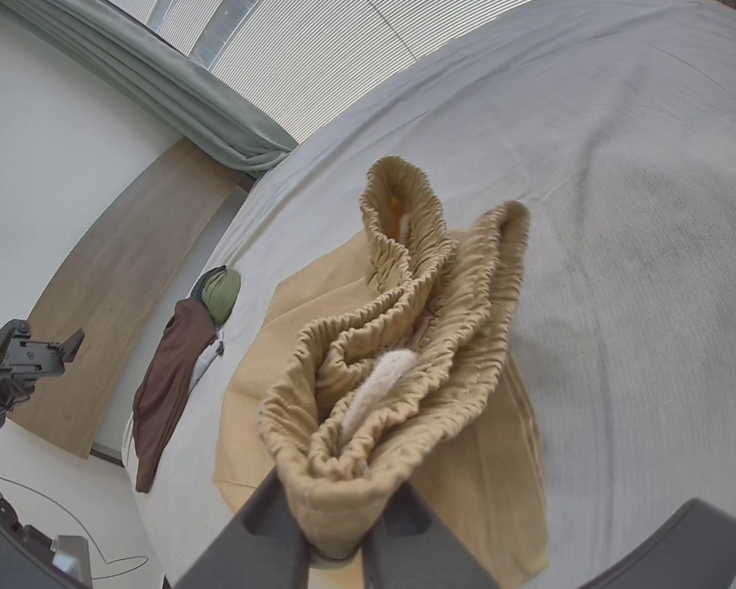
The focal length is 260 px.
How far off is the point at (300, 102) from whoever took this picture in mm?
=> About 1030 mm.
How far off is the point at (111, 316) from whoever took this picture in mm?
=> About 644 mm.
How far off is the point at (444, 102) from whoever took this picture in mm?
=> About 366 mm.
How far off is the point at (509, 375) from whoever took this picture in mm?
=> About 124 mm.
How far off is the point at (214, 334) from whoever took this picture in mm?
=> About 430 mm.
How far off is the point at (140, 124) from whoever took this picture in mm?
=> About 851 mm.
Please give distance of the point at (444, 102) from the point at (214, 334). (Unit: mm)
=> About 573 mm.
What depth would a depth sensor at the camera report for the point at (232, 307) in mm?
=> About 470 mm.
